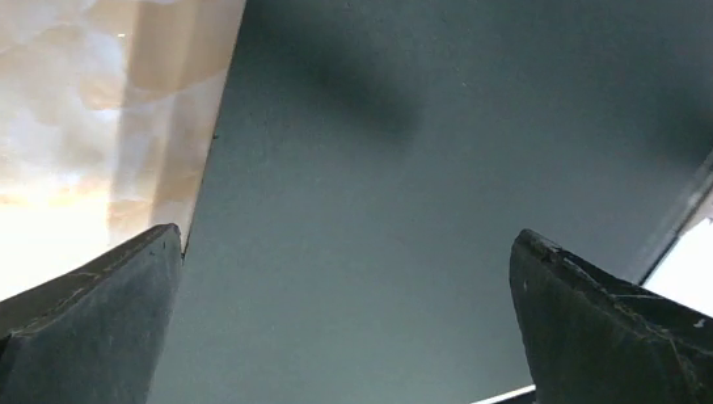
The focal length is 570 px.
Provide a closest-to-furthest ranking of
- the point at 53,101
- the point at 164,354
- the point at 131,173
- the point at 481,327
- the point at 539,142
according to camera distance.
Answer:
the point at 53,101
the point at 131,173
the point at 164,354
the point at 539,142
the point at 481,327

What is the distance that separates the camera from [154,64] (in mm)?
144

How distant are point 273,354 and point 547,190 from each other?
0.141 metres

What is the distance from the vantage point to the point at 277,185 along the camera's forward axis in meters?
0.189

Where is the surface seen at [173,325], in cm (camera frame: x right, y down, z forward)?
(-6.6, 4.5, 20.6)

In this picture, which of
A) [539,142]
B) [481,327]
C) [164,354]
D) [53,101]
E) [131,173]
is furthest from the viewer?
[481,327]

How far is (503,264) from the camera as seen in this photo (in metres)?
0.285

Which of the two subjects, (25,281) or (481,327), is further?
(481,327)

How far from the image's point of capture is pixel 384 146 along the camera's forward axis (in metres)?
0.199

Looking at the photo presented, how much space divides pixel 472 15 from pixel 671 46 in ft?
0.352

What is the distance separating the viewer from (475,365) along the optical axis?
1.147 ft

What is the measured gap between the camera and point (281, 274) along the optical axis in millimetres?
217

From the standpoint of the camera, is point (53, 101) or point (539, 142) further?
point (539, 142)

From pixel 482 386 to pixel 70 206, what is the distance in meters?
0.300

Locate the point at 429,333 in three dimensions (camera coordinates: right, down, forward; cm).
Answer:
(3.7, 6.8, 30.0)

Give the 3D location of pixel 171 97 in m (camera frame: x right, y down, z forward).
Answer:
(-0.051, -0.029, 0.152)

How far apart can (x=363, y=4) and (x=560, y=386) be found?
111mm

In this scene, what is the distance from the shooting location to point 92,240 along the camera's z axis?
6.61 inches

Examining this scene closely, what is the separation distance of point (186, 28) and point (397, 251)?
0.434ft

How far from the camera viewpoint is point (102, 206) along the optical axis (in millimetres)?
162

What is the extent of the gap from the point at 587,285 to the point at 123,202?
0.127 metres

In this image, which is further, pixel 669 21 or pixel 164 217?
pixel 669 21

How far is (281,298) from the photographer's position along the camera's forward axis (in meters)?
0.225
